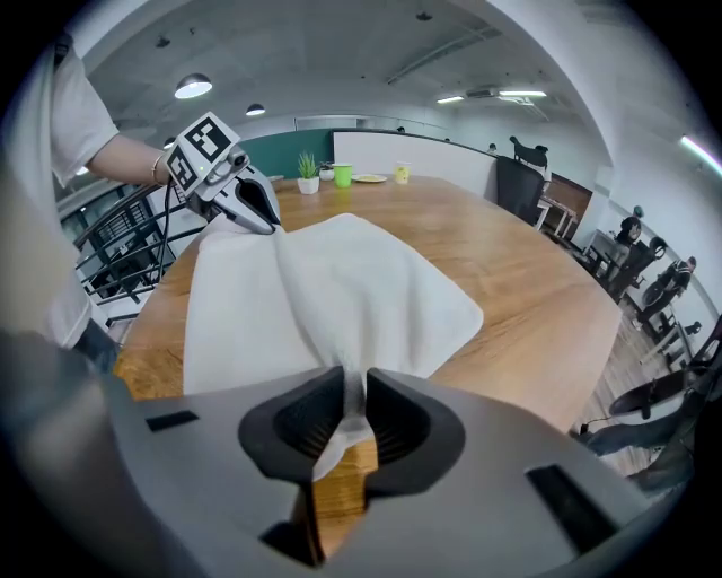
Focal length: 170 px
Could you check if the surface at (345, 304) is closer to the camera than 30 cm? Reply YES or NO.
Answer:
YES
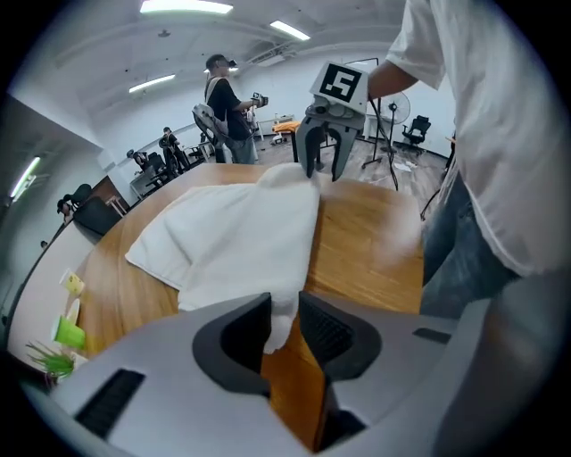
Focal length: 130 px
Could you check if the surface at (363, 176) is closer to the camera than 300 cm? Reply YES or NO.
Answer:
YES
